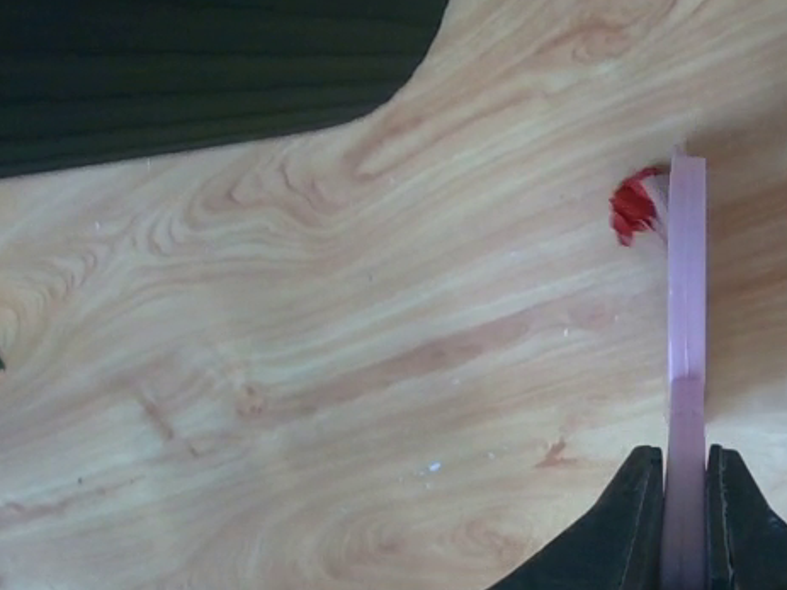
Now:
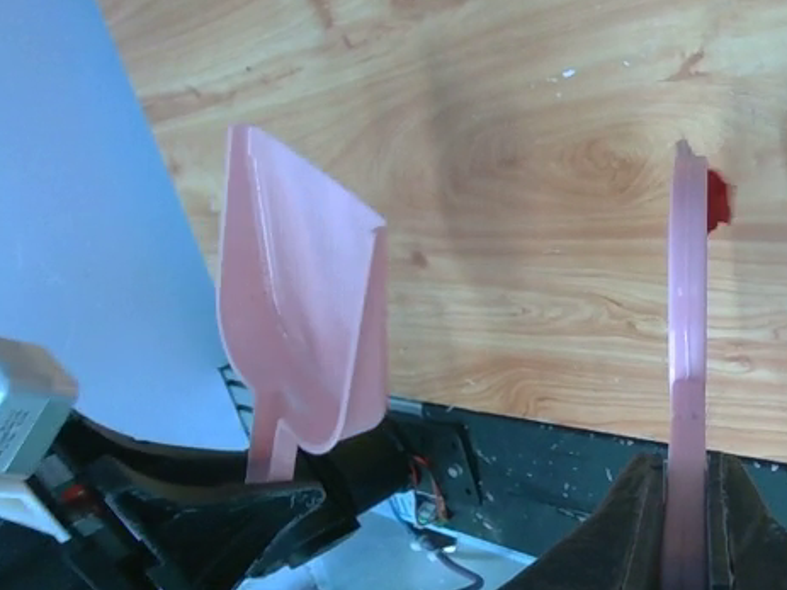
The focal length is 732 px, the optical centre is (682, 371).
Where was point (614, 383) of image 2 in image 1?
out of view
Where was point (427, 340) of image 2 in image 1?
out of view
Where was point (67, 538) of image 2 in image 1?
out of view
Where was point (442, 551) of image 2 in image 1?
out of view
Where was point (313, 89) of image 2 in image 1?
[159, 494]
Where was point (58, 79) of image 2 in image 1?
out of view
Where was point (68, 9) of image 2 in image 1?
out of view
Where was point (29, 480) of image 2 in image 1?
out of view
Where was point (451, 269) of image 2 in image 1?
out of view
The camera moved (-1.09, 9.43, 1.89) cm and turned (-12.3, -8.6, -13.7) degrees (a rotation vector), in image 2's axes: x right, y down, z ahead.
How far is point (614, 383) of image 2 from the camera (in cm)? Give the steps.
In image 1: out of view, so can't triangulate
Depth by eye ≈ 44.5 cm
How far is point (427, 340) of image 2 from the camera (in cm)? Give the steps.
In image 1: out of view, so can't triangulate
Depth by eye ≈ 54.1 cm
